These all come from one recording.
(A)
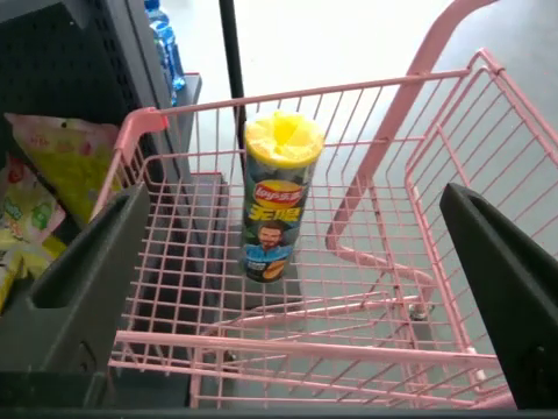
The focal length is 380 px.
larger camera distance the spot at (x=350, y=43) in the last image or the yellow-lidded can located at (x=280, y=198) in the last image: the spot at (x=350, y=43) in the last image
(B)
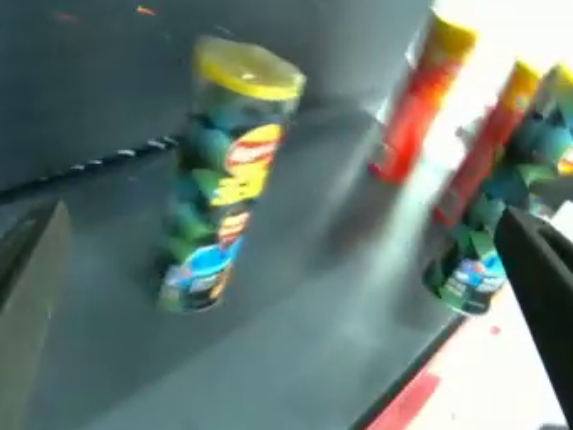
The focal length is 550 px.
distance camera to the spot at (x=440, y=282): 0.50m
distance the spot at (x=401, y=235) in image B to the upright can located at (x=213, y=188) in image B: 0.32m
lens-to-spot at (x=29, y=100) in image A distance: 0.52m
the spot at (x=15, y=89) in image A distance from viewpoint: 0.50m
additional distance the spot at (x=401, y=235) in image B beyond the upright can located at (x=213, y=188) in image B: 0.26m
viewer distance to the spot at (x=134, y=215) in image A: 0.11m
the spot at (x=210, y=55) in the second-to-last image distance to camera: 2.01m
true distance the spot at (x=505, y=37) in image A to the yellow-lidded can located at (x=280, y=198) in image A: 2.65m
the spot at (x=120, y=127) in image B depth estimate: 0.49m
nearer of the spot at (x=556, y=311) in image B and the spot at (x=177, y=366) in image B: the spot at (x=556, y=311) in image B
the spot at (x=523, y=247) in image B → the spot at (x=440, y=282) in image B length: 0.40m
